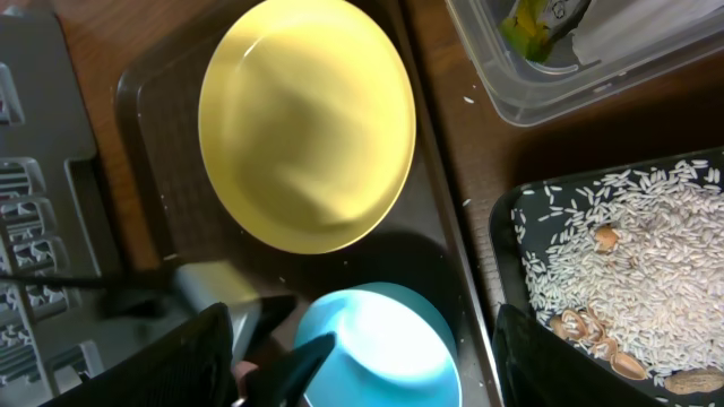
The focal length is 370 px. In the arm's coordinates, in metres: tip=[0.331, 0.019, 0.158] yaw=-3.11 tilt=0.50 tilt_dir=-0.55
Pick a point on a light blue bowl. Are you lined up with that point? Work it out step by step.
Light blue bowl: pixel (388, 367)
Where the gripper would land: (464, 218)
Gap right in the image: about -0.051 m
Gap up in the image: about -0.122 m
Image right, in the arm's axes = (cos(yaw), sin(yaw)) = (cos(-3.11), sin(-3.11)) = (-1.000, -0.032)
Image up, in the arm's axes = (-sin(yaw), cos(yaw)) = (0.032, -1.000)
Move = gap right * image right + gap up * image up = -0.051 * (-1.000, -0.032) + (-0.122) * (0.032, -1.000) = (0.047, 0.124) m
New position = tip + move = (0.331, 0.019) + (0.047, 0.124) = (0.378, 0.143) m
Distance to move = sqrt(0.047^2 + 0.124^2) = 0.133 m
Lined up (within 0.02 m)? 0.133 >= 0.02, so no
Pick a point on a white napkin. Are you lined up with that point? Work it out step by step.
White napkin: pixel (625, 24)
Where the gripper would land: (464, 218)
Gap right in the image: about 0.071 m
Gap up in the image: about 0.102 m
Image right, in the arm's axes = (cos(yaw), sin(yaw)) = (cos(-3.11), sin(-3.11)) = (-1.000, -0.032)
Image up, in the arm's axes = (-sin(yaw), cos(yaw)) = (0.032, -1.000)
Move = gap right * image right + gap up * image up = 0.071 * (-1.000, -0.032) + 0.102 * (0.032, -1.000) = (-0.068, -0.104) m
New position = tip + move = (0.331, 0.019) + (-0.068, -0.104) = (0.263, -0.085) m
Distance to move = sqrt((-0.068)^2 + (-0.104)^2) = 0.124 m
Lined up (within 0.02 m)? 0.124 >= 0.02, so no
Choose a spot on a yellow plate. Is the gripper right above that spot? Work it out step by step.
Yellow plate: pixel (308, 106)
Where the gripper would land: (464, 218)
Gap right in the image: about -0.117 m
Gap up in the image: about 0.076 m
Image right, in the arm's axes = (cos(yaw), sin(yaw)) = (cos(-3.11), sin(-3.11)) = (-1.000, -0.032)
Image up, in the arm's axes = (-sin(yaw), cos(yaw)) = (0.032, -1.000)
Move = gap right * image right + gap up * image up = -0.117 * (-1.000, -0.032) + 0.076 * (0.032, -1.000) = (0.119, -0.072) m
New position = tip + move = (0.331, 0.019) + (0.119, -0.072) = (0.450, -0.053) m
Distance to move = sqrt(0.119^2 + (-0.072)^2) = 0.139 m
Lined up (within 0.02 m)? 0.139 >= 0.02, so no
